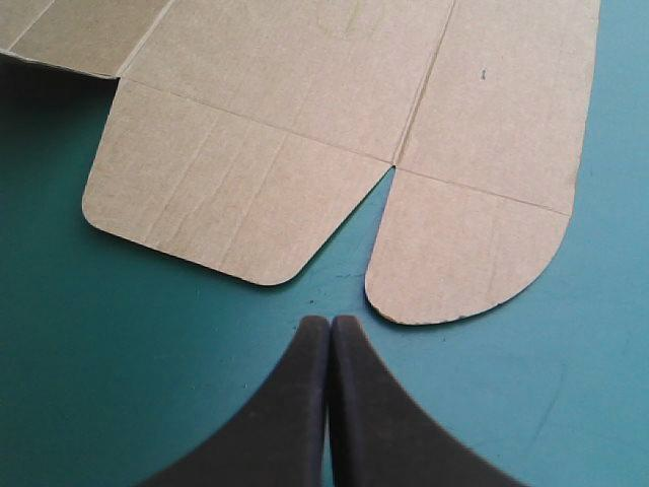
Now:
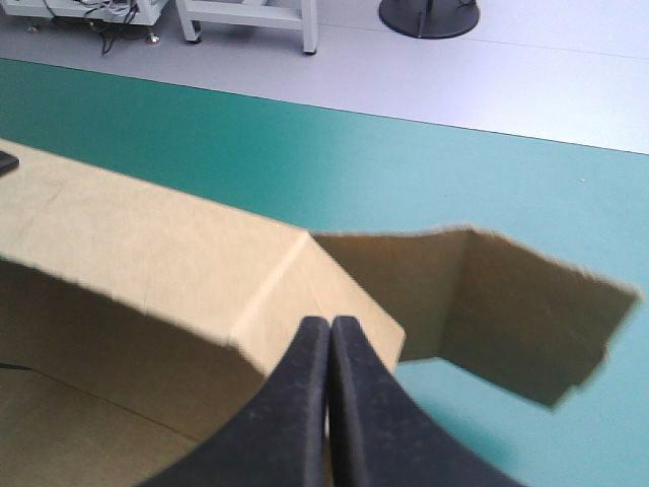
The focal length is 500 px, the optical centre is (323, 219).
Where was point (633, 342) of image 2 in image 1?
out of view
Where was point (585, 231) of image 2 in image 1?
out of view
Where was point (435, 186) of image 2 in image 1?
out of view
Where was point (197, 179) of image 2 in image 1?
out of view
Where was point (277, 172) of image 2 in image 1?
out of view
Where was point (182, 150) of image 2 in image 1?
out of view
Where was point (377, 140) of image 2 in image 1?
out of view
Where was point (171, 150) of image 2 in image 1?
out of view
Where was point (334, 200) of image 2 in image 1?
out of view
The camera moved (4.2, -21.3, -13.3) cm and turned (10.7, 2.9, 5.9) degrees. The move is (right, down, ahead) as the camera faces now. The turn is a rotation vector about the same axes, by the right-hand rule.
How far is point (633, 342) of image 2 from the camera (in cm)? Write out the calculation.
Match in image 1: out of view, so can't triangulate
Depth by eye ≈ 52.9 cm
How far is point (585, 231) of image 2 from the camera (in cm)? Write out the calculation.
Match in image 1: out of view, so can't triangulate
Depth by eye ≈ 62.7 cm
